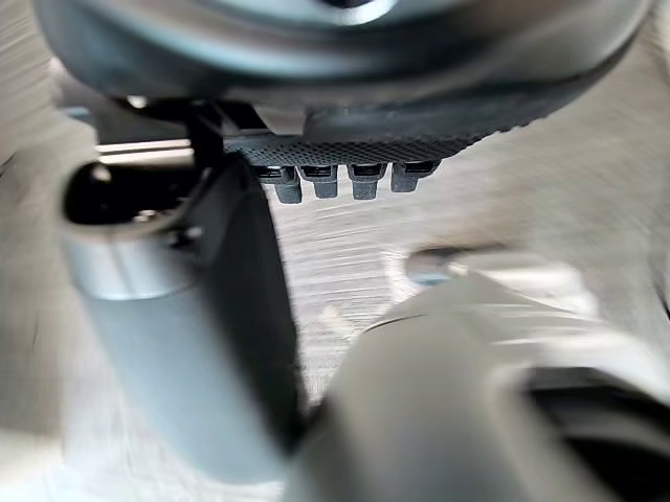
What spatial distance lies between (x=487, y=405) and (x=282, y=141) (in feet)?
0.276

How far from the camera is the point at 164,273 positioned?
0.045m

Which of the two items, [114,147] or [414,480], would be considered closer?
[114,147]

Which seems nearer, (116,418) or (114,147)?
(114,147)

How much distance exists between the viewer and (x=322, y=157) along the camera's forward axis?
83 millimetres

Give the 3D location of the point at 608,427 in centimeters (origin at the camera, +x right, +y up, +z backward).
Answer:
(7.1, -4.6, -8.4)

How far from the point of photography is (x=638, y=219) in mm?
513

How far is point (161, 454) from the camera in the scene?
786 mm

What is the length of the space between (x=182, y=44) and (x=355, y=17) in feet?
0.076

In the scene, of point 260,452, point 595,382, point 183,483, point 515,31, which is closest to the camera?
point 515,31

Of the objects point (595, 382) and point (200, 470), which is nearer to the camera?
point (200, 470)

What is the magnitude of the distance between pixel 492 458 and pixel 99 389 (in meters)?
1.062

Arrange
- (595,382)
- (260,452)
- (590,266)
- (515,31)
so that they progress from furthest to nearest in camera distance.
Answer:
(590,266)
(595,382)
(260,452)
(515,31)

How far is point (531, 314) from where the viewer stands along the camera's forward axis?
0.130 metres

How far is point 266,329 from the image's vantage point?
0.062 meters

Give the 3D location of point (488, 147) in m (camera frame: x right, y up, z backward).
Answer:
(0.259, 0.190, -0.563)

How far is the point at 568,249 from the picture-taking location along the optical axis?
53.7 centimetres

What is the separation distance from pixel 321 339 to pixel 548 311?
55.0 cm

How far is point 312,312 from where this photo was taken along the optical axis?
666 mm

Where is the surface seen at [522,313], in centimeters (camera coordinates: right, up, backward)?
(7.3, -2.4, -12.9)

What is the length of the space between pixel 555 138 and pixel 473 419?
61.2 cm

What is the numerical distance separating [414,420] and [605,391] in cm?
5.5

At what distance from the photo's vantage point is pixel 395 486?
0.276 ft
